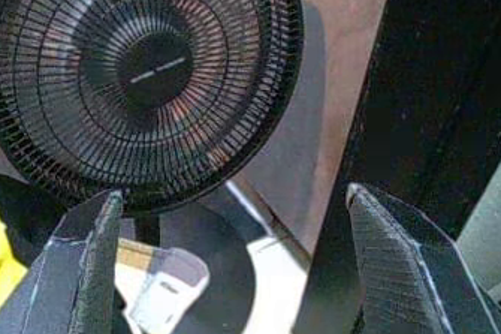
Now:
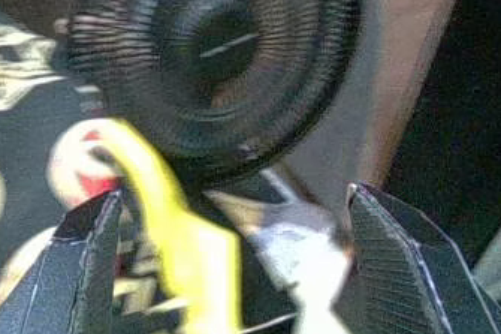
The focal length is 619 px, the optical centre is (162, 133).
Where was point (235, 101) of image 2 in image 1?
[172, 125]
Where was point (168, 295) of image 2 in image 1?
out of view
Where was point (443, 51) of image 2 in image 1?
[377, 76]
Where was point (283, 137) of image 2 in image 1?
[226, 161]
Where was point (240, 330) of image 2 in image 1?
out of view
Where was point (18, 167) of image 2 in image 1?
out of view
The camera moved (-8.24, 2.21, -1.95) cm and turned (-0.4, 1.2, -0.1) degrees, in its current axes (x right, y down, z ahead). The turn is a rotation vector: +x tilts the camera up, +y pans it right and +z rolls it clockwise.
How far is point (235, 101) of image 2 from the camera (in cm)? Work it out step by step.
In image 1: (172, 125)
Lens distortion: small
Without the rotation = (172, 125) rotated by (0.4, -1.2, 0.1) degrees = (159, 121)
Shift in x = 159 - 235 = -76 px
Pixels from centre = 159 - 162 = -3 px
Depth = (focal length · move right - pixels from centre · move ahead) / shift = (619 · (-8.24) - (-3) · (-1.95)) / (-76) = (-5100.56 - 5.85) / (-76) = -5106.41 / (-76) = 67.2 cm
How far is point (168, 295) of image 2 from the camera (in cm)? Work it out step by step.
In image 1: out of view, so can't triangulate
Depth ≈ 25.8 cm
